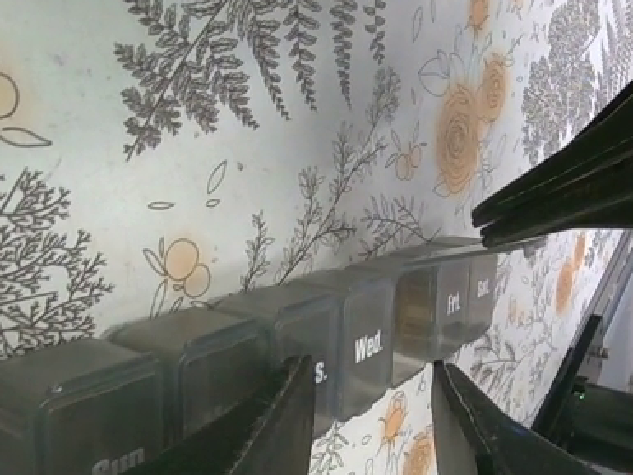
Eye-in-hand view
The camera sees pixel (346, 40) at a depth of 19.7cm.
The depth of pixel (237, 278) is 16.9cm.
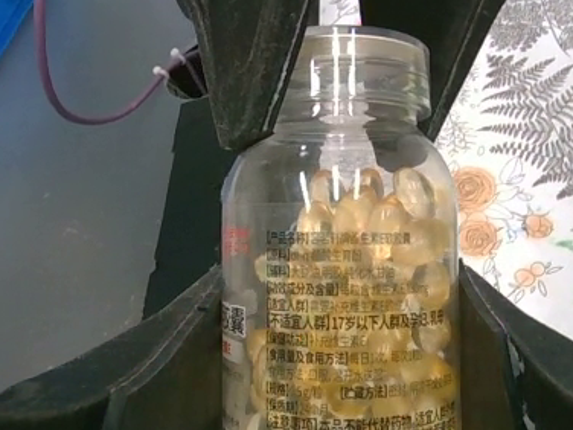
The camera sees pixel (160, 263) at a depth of 47.8cm.
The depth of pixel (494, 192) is 40.1cm.
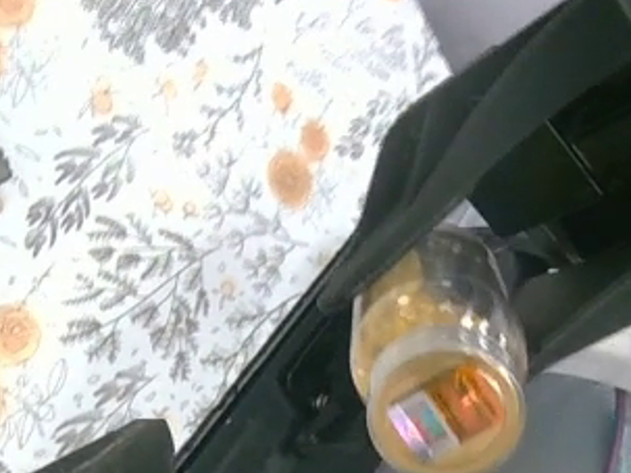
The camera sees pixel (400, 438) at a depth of 20.1cm.
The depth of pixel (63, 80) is 46.6cm.
